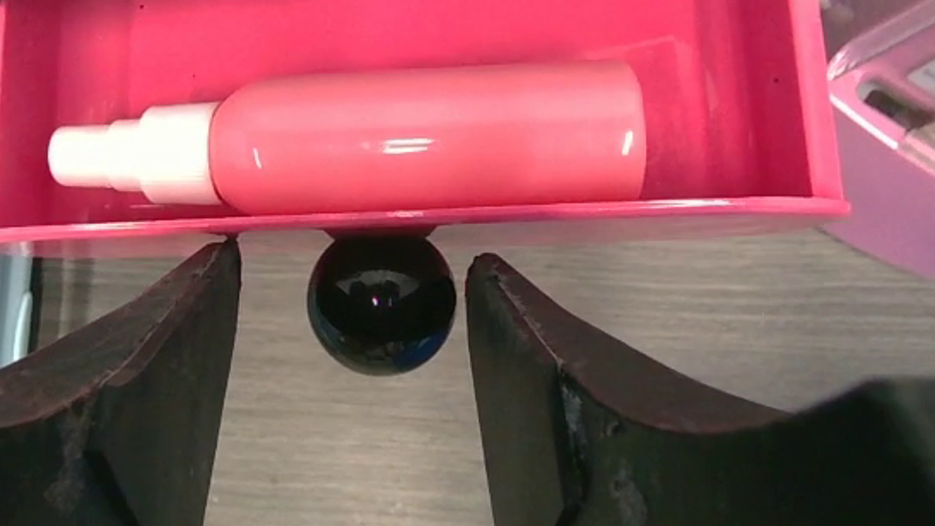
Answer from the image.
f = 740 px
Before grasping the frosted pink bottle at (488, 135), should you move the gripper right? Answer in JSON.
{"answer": true}
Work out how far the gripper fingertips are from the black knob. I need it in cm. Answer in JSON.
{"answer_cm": 1.1}
